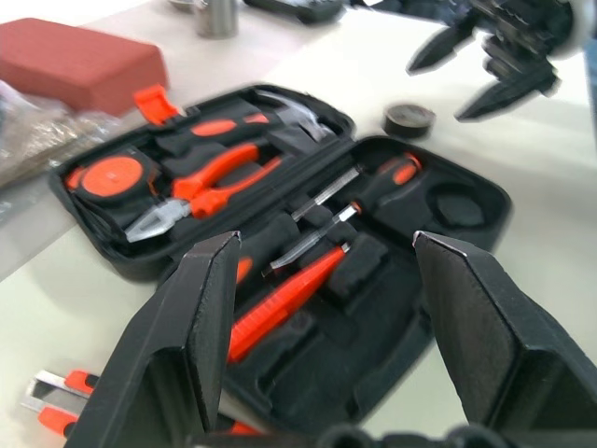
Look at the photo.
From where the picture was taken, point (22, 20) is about 0.464 m away.
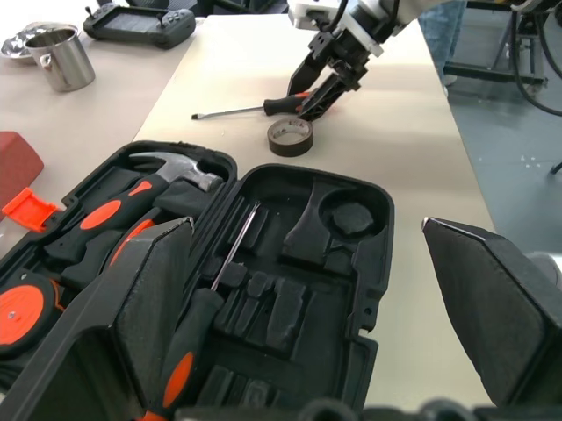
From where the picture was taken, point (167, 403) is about 0.205 m away.
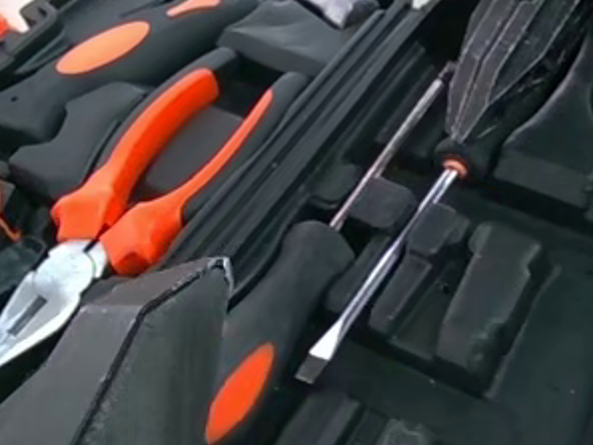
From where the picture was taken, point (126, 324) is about 0.079 m away.
